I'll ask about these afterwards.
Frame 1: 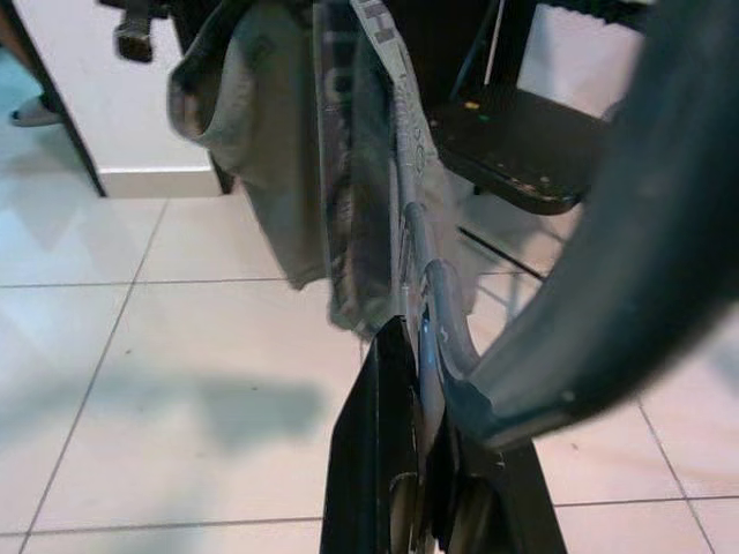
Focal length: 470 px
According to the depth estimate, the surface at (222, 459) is 80 centimetres from the camera.
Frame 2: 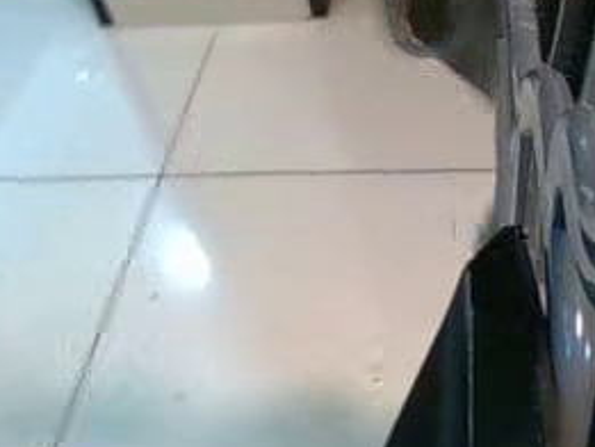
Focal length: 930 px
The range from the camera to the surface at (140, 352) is 105 centimetres.
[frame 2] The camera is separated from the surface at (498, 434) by 7 centimetres.
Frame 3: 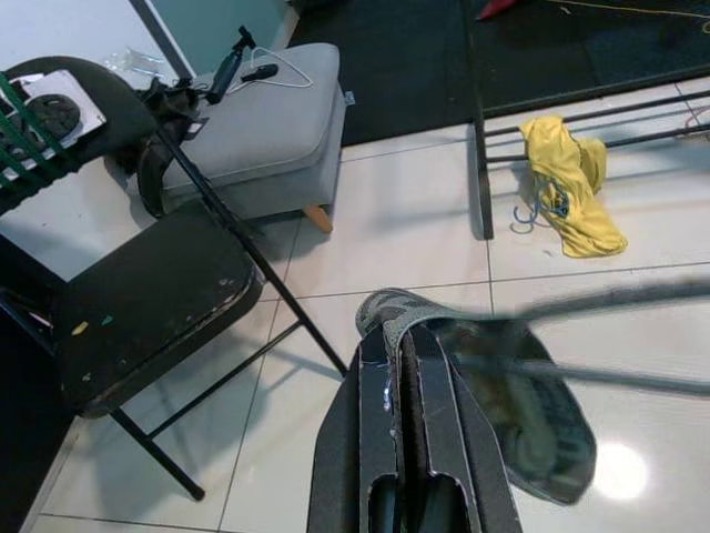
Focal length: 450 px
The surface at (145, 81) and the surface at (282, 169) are 42 centimetres apart.
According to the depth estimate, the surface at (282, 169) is 94 centimetres from the camera.
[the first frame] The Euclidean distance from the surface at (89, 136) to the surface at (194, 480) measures 84 centimetres.
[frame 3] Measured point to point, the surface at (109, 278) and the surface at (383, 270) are 55 centimetres apart.
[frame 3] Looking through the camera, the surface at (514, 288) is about 91 centimetres away.
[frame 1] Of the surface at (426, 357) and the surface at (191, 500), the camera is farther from the surface at (191, 500).
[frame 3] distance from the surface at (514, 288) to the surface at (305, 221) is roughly 56 centimetres
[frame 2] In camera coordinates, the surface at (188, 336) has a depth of 104 centimetres.
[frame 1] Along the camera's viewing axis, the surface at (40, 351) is 93 centimetres out.
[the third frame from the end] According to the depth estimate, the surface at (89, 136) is 111 centimetres from the camera.
